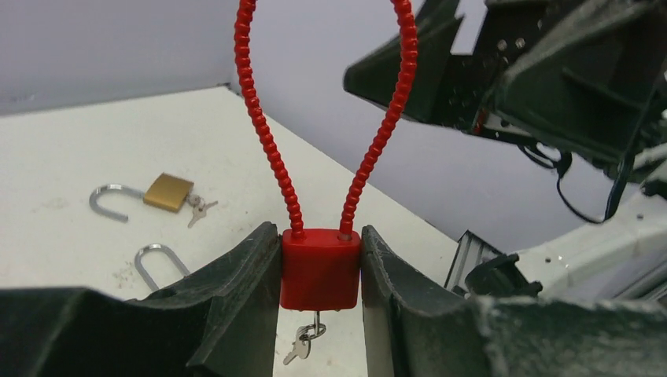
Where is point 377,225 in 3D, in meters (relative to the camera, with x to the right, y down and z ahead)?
(0.090, 0.065, 0.674)

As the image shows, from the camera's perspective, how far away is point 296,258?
0.435 feet

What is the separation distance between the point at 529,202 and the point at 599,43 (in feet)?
2.087

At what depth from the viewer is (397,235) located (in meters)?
0.675

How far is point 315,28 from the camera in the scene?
78.2 cm

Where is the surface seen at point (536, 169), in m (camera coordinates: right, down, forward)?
(0.406, -0.047, 0.668)

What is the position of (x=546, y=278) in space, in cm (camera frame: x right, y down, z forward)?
(26.9, 10.8, 42.3)

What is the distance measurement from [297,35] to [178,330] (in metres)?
0.859

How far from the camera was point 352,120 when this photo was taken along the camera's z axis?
81.6cm

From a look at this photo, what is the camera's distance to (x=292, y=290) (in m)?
0.136

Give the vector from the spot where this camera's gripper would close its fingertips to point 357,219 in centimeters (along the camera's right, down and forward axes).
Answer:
(5.5, 3.5, 51.5)

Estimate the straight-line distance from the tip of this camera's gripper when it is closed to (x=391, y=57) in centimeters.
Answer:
11.3

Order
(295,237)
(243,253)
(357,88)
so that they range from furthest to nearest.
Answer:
1. (357,88)
2. (295,237)
3. (243,253)

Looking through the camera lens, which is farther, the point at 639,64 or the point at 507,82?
the point at 639,64

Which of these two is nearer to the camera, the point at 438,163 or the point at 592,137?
the point at 592,137

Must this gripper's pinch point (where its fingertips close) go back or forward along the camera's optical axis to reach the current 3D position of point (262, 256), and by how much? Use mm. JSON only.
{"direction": "back", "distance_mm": 43}

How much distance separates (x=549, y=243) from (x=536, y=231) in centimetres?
30.9

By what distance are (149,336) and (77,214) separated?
0.495m

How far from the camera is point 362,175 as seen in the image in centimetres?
13.4

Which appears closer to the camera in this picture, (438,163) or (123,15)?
(123,15)

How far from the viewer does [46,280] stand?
36.1 centimetres

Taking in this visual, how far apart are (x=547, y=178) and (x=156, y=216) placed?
702 millimetres

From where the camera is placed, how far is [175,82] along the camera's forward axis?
2.601 feet

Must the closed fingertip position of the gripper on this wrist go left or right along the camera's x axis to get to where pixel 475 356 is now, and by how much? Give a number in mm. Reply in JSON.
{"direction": "right", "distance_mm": 19}

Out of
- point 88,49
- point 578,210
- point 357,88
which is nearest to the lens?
point 357,88

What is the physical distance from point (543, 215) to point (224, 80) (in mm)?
841

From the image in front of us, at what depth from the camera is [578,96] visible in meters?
0.143
